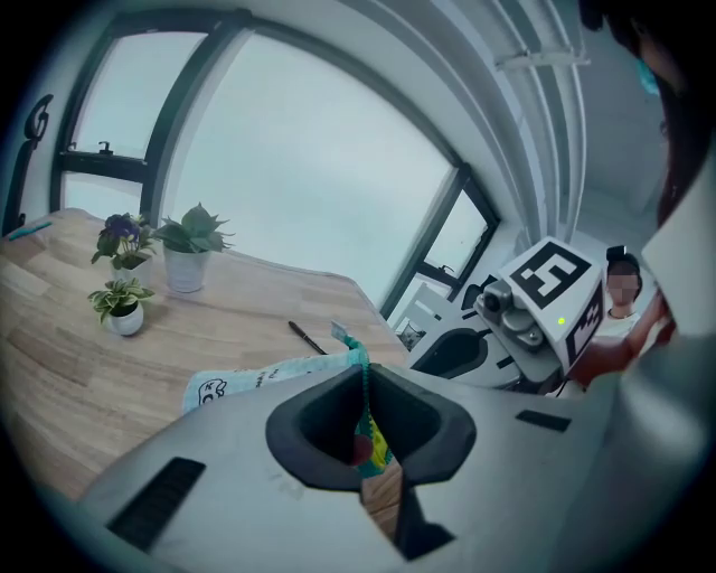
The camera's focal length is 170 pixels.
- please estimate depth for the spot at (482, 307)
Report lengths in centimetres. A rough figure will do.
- 14 centimetres
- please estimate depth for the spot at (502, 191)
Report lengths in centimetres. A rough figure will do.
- 101 centimetres
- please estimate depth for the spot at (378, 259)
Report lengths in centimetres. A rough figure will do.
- 122 centimetres
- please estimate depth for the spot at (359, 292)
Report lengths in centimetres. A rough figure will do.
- 70 centimetres
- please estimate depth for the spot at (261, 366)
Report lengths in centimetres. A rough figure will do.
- 23 centimetres
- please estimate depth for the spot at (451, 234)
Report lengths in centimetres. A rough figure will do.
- 136 centimetres
